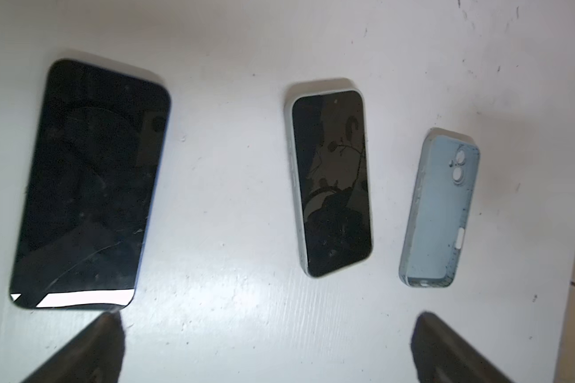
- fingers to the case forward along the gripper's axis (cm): 20
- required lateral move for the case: right
